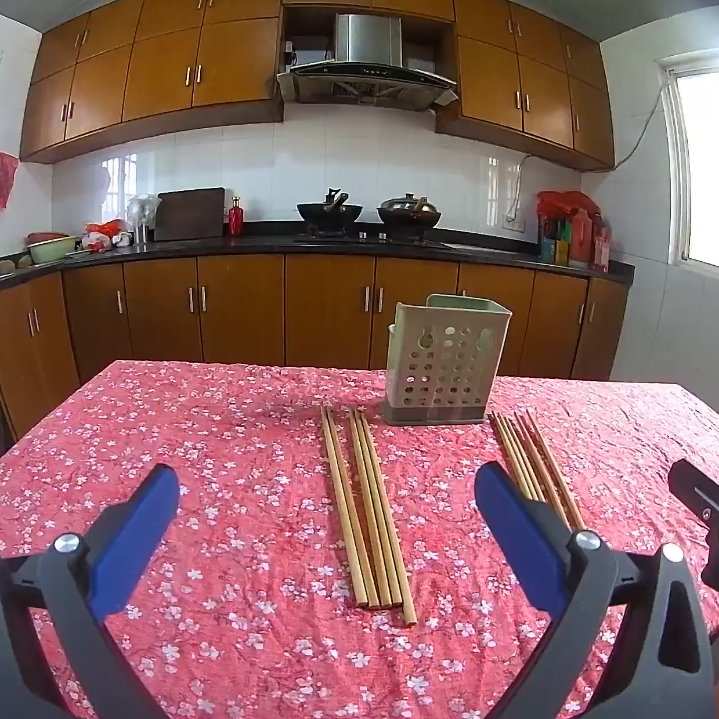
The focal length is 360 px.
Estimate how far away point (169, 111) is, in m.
1.285
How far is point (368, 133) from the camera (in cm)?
170.1
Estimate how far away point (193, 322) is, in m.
1.511
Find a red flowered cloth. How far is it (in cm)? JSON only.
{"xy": [241, 627], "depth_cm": 17.5}
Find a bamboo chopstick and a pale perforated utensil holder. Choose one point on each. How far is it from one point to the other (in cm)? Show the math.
Bamboo chopstick: pixel (370, 444), depth ≈ 36.6 cm
Pale perforated utensil holder: pixel (444, 347), depth ≈ 37.3 cm
Difference in the image plane ≈ 13.1 cm
Depth difference = 37.3 - 36.6 = 0.7 cm
Total distance = √(difference in the image plane² + depth difference²) = √(13.1² + 0.7²) = 13.1 cm
